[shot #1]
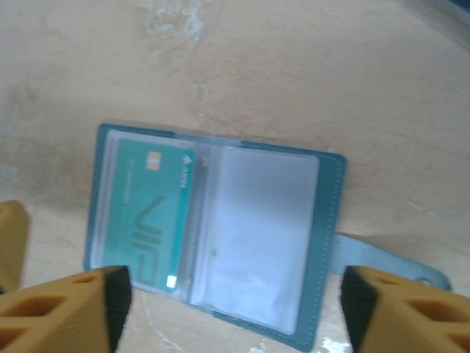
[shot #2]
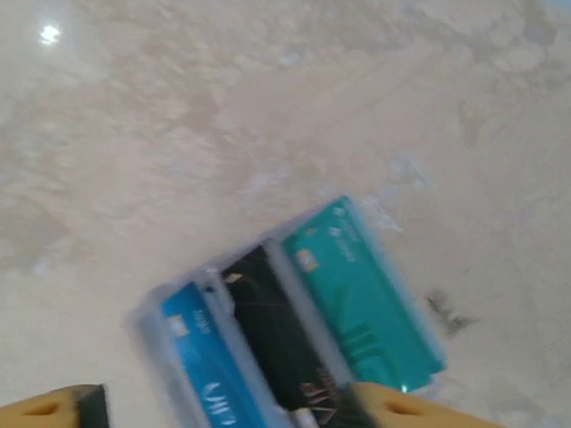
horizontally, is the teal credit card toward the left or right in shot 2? Right.
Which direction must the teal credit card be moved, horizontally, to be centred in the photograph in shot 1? Right.
